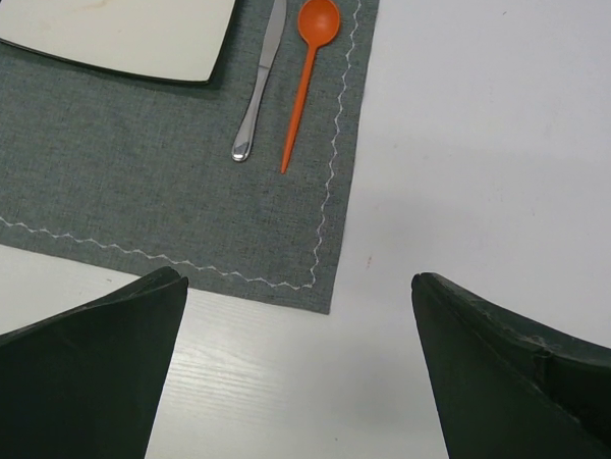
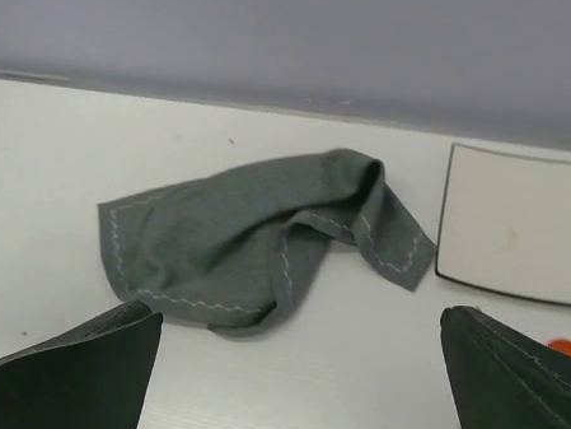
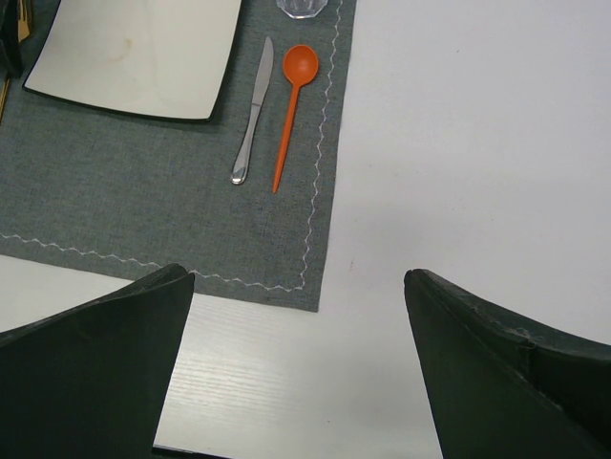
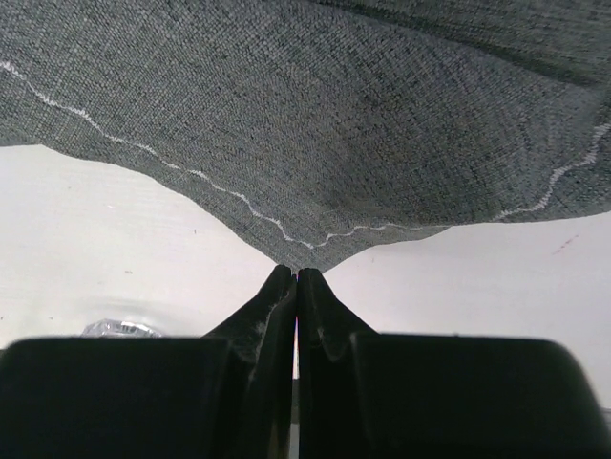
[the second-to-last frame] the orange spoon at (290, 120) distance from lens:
17.0 inches
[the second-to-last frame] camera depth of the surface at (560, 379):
2.4 inches
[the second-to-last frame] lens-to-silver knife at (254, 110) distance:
17.1 inches
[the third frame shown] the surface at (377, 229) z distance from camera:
16.3 inches
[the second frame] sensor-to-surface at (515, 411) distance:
3.5 inches
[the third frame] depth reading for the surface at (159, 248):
15.9 inches
